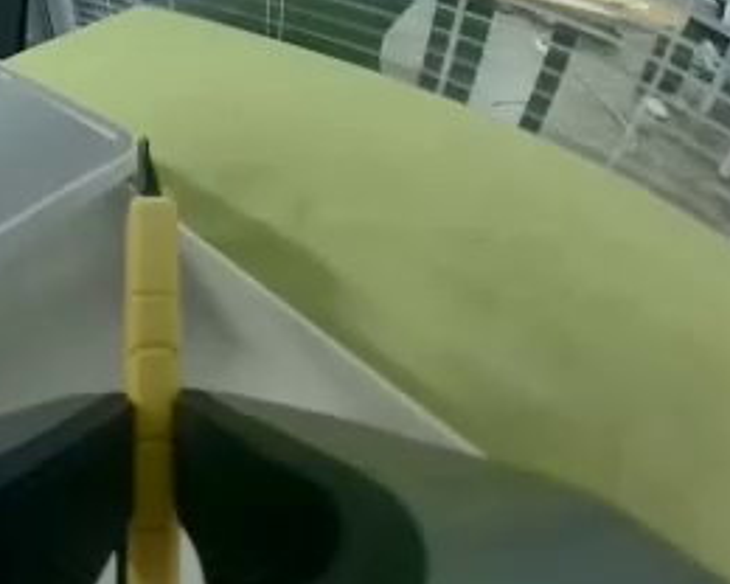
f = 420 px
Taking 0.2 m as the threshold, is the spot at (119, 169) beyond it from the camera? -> no
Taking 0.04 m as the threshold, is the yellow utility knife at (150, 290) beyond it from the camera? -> yes
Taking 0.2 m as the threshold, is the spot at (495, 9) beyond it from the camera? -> yes
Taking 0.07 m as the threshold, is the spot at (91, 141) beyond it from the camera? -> yes
